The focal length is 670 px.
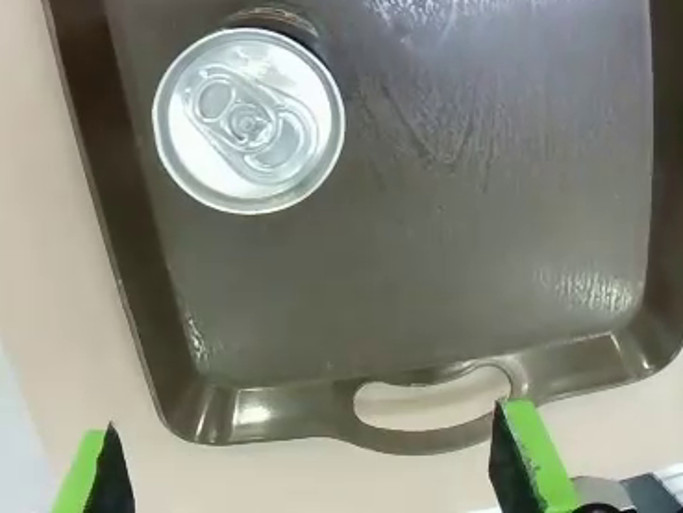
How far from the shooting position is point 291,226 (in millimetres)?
317

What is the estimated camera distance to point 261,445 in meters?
0.381

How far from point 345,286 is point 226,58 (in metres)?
0.182

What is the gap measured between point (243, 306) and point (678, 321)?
0.234m

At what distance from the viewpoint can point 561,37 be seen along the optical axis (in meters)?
0.285

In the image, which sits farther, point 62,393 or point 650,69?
point 62,393

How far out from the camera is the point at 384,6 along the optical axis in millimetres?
275

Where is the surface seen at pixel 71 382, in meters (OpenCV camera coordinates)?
(-0.153, 0.073, 0.354)

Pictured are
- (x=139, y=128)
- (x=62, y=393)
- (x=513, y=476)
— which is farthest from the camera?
(x=62, y=393)

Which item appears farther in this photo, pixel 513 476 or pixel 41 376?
pixel 41 376

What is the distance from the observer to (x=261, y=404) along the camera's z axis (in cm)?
35.5

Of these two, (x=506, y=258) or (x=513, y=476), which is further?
(x=506, y=258)

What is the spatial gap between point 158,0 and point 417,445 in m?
0.252

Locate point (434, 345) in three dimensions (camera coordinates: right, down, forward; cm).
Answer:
(5.0, 4.7, 35.3)

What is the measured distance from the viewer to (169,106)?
0.565ft

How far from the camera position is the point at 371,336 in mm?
348

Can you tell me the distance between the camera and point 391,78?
289 millimetres

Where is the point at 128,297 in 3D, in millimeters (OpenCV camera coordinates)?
(-100, 19, 302)

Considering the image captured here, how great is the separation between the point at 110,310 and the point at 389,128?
0.171m

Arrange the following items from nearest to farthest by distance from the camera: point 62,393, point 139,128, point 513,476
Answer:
point 513,476 < point 139,128 < point 62,393

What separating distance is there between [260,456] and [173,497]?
6.8 centimetres

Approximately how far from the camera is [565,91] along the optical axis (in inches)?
11.67

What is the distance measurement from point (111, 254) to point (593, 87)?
0.238 meters
